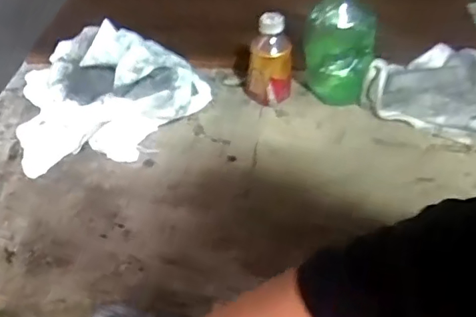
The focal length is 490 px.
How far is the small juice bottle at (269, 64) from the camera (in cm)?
72.0
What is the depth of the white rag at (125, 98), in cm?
74.8
